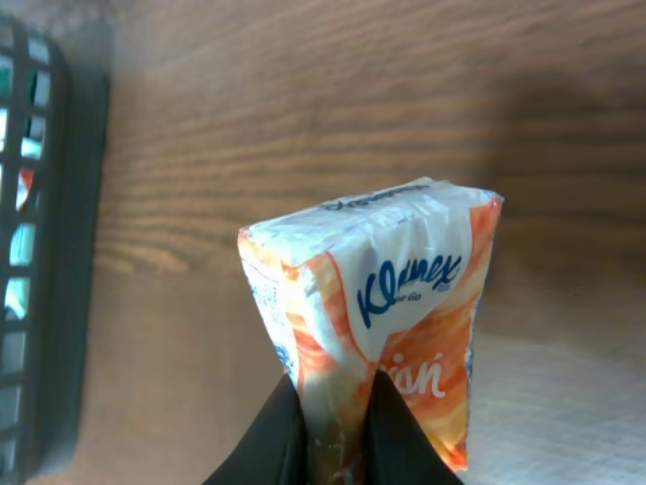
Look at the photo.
Taking depth into account, the pack near x=385, y=291 and point x=358, y=51 are 0.156 m apart.
Taking depth into account, point x=522, y=217 and point x=615, y=294 are 0.038 m apart.
Taking depth into account, point x=539, y=330 and point x=308, y=162 are 0.127 m apart.
Taking depth into account, point x=168, y=274 and point x=245, y=217 are 0.076 m apart.
The z-distance from the camera to point x=522, y=217 is 0.156 m.
The camera's distance to the pack near x=385, y=291 comes out to 0.082 m.
